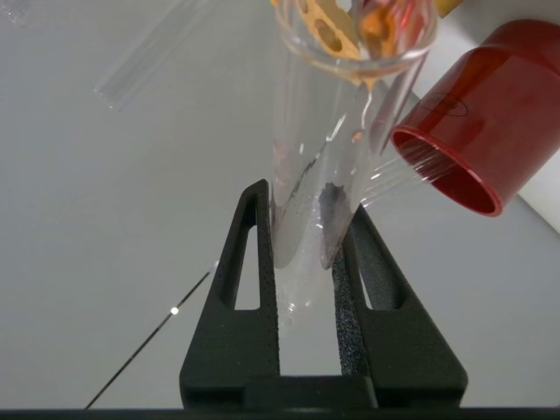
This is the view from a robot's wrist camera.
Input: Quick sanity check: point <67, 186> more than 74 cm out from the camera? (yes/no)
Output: no
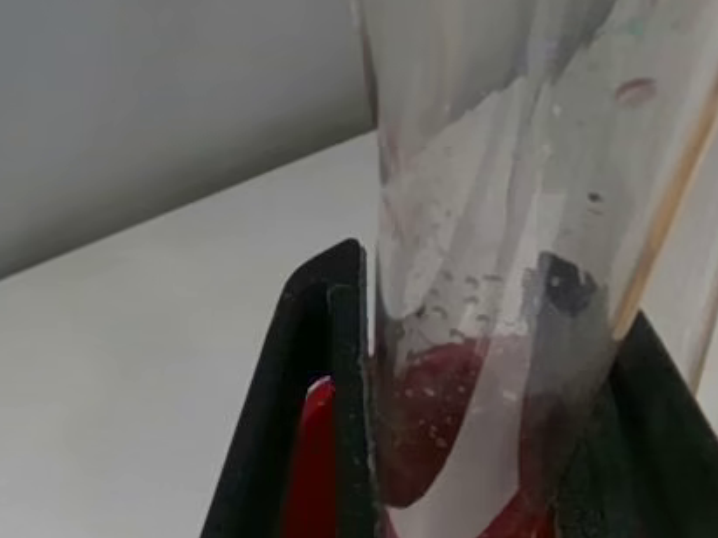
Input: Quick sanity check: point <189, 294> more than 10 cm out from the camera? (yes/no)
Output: yes
